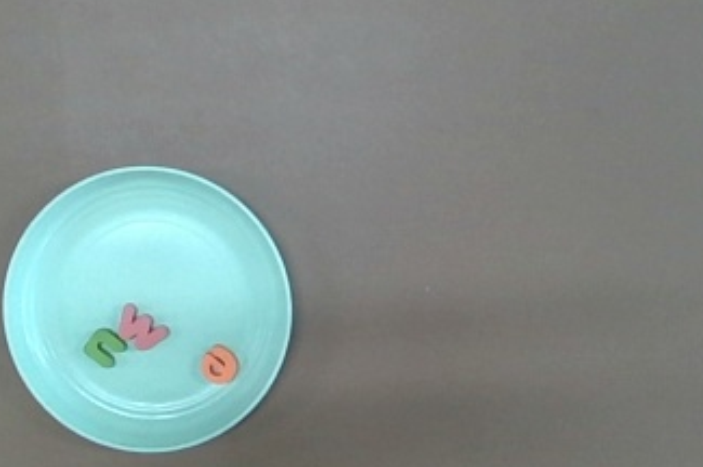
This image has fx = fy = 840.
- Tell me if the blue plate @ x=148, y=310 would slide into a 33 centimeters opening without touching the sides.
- Yes.
